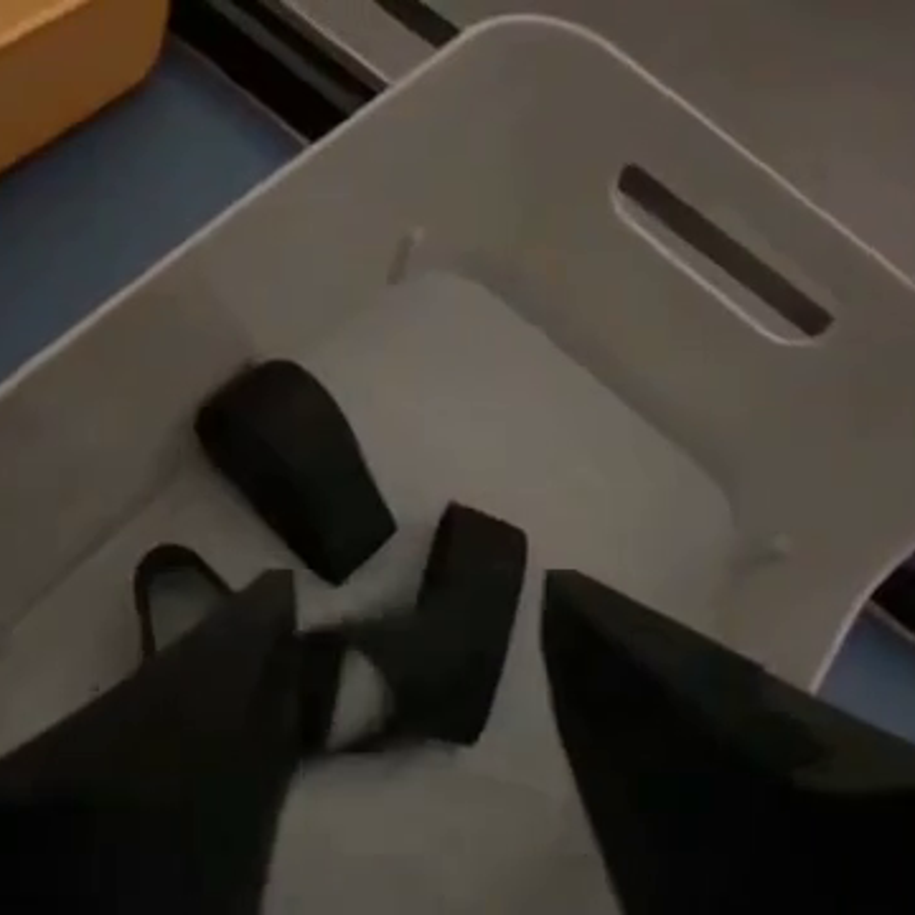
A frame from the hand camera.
gripper tip distance to the grey basket seen at (x=801, y=407) - 0.14 meters
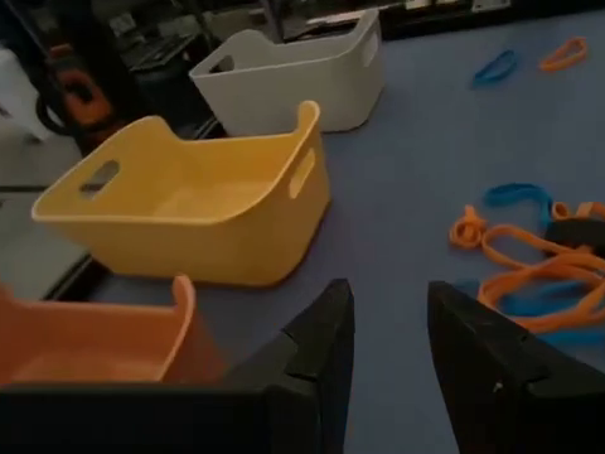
gripper tip distance to the yellow-orange basket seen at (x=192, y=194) - 0.35 meters
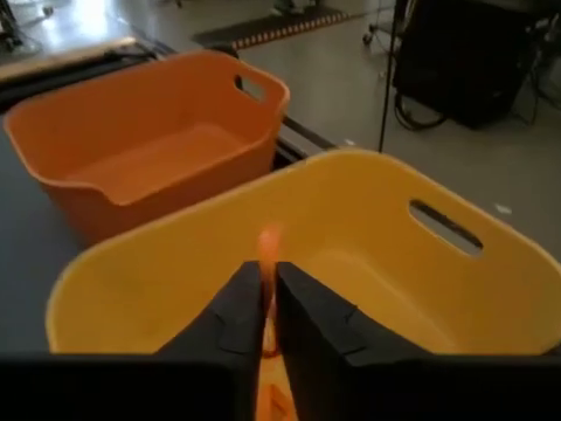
gripper tip distance to the yellow-orange basket seen at (x=418, y=291) - 0.17 meters
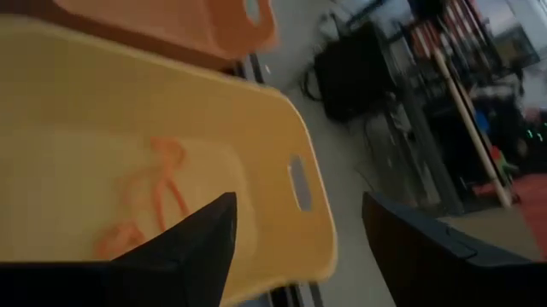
gripper tip distance to the yellow bin seen at (x=282, y=128) - 0.14 meters
